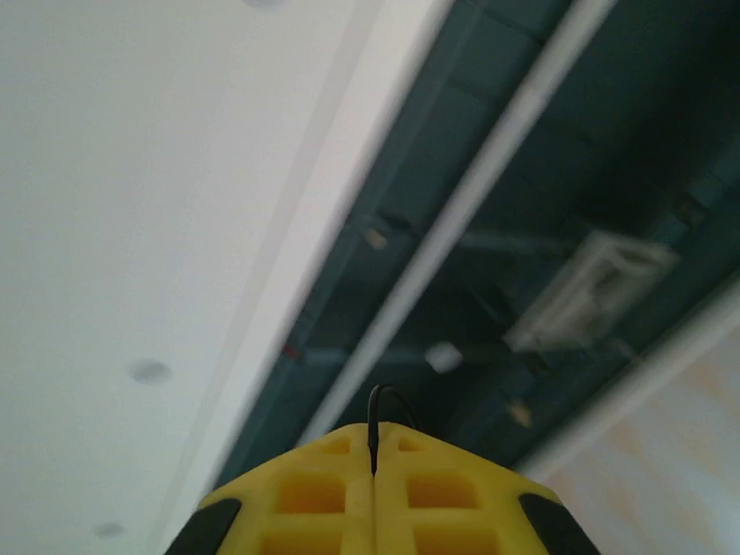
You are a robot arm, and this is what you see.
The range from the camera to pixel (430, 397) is 332.9 cm.
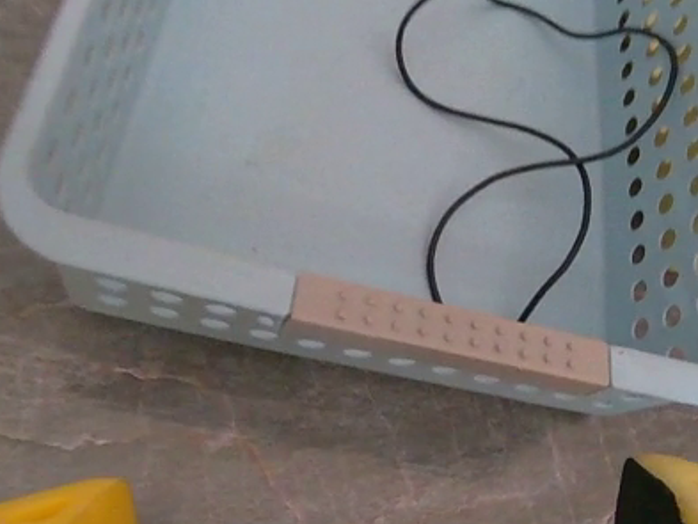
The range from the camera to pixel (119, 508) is 9.0 cm.
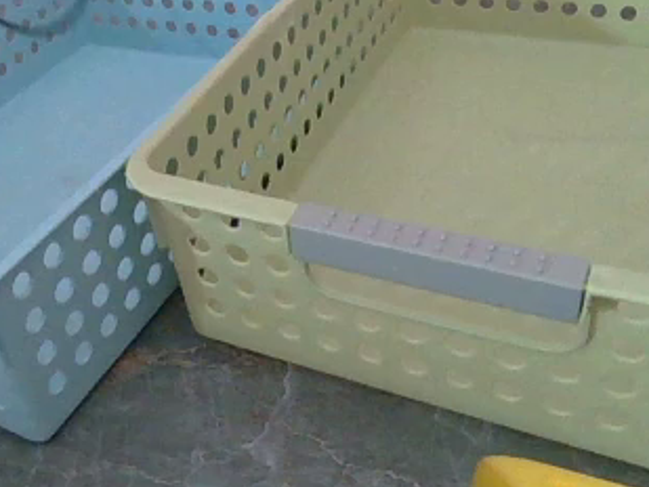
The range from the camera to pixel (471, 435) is 27.9 cm.
